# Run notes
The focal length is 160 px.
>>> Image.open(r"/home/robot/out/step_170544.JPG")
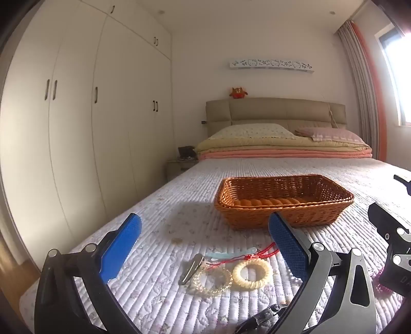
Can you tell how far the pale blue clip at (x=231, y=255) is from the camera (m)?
0.211
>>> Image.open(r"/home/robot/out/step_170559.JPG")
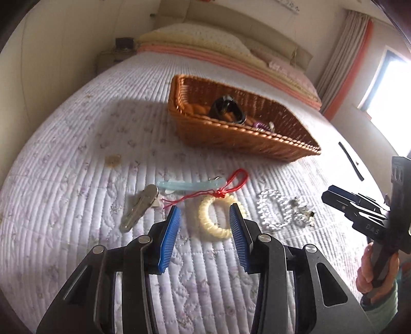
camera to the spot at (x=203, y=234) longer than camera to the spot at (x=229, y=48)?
No
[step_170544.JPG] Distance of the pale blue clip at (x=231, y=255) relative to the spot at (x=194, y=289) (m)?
0.080
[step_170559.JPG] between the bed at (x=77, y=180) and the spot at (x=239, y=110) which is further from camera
spot at (x=239, y=110)
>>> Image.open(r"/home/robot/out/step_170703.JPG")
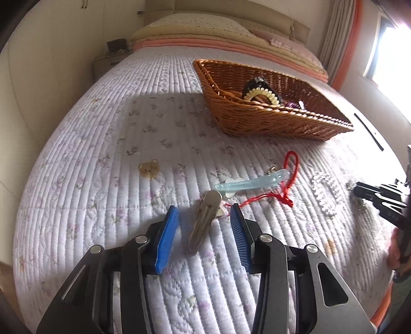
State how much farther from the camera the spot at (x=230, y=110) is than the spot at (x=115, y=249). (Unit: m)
0.076
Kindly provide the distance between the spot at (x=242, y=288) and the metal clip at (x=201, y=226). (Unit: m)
0.060
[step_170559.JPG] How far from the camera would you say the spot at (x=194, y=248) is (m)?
0.136
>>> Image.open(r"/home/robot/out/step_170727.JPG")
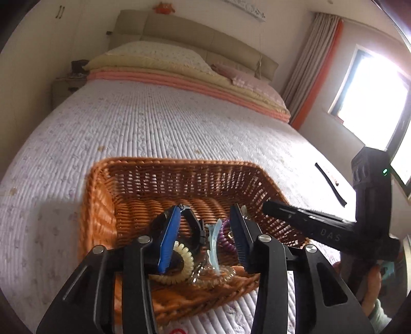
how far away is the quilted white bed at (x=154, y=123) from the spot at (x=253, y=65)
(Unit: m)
1.645
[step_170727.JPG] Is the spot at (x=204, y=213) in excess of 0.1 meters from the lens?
Yes
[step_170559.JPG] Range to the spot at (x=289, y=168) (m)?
0.279
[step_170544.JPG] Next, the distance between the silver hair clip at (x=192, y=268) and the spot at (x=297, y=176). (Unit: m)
0.346
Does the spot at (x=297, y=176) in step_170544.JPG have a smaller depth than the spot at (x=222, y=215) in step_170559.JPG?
No
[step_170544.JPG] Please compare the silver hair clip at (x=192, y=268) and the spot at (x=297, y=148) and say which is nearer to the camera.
silver hair clip at (x=192, y=268)
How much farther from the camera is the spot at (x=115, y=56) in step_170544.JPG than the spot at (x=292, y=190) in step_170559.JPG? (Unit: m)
0.671
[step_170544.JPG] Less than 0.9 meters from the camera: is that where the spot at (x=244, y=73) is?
No
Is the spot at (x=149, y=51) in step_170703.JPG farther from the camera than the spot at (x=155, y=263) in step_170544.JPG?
Yes
